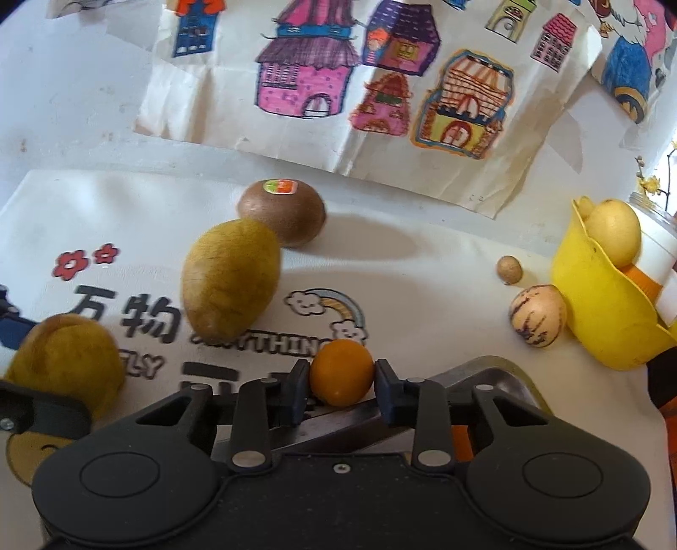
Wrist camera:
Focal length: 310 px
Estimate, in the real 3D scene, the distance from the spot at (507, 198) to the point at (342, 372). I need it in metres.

~0.283 metres.

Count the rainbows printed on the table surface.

There is one rainbow.

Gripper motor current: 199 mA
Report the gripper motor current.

The gripper motor current is 199 mA.

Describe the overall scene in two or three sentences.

A black gripper is holding a small round orange object above a pale table printed with text and a rainbow. Several fruit-like objects and a yellow container sit on the table. Colourful drawings of buildings hang on paper behind it.

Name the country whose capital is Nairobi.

Kenya

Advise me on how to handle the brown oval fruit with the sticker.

Grip it gently to avoid bruising.

